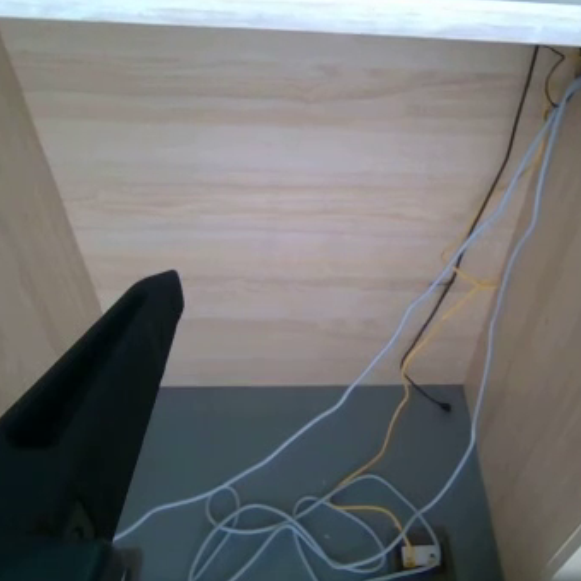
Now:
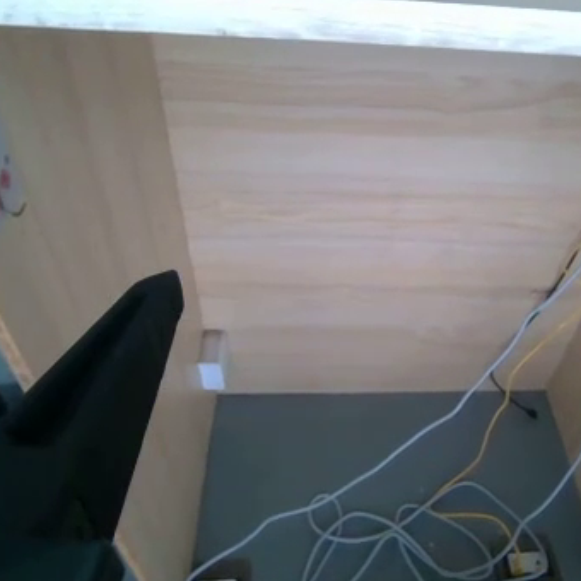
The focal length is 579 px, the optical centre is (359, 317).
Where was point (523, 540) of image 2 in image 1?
[418, 533]
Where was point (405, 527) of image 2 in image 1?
[301, 519]
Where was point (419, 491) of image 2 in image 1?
[321, 482]
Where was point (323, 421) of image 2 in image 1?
[234, 412]
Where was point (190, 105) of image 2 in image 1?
[50, 94]
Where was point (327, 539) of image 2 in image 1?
[220, 530]
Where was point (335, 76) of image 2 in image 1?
[189, 65]
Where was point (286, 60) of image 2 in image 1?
[136, 50]
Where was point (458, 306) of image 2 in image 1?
[358, 298]
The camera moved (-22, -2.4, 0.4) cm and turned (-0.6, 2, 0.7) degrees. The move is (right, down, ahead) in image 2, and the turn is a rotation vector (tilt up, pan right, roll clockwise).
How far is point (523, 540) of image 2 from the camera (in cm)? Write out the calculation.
In image 1: (418, 533)
Lens distortion: small
Without the rotation = (418, 533) rotated by (0.6, -2, -0.7) degrees = (400, 525)
Shift in x = 400 − 523 = -123 px
Pixels from centre = 400 − 359 = 41 px
Depth = (focal length × move right − pixels from centre × move ahead) / shift = (579 × (-22) − 41 × 0.4) / (-123) = (-12738 − 16.4) / (-123) = -12754.4 / (-123) = 103.7 cm
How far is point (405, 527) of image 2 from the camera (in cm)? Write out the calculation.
In image 1: (301, 519)
Lens distortion: small
Without the rotation = (301, 519) rotated by (0.6, -2, -0.7) degrees = (283, 514)
Shift in x = 283 − 405 = -122 px
Pixels from centre = 283 − 359 = -76 px
Depth = (focal length × move right − pixels from centre × move ahead) / shift = (579 × (-22) − (-76) × 0.4) / (-122) = (-12738 − (-30.4)) / (-122) = -12707.6 / (-122) = 104.2 cm
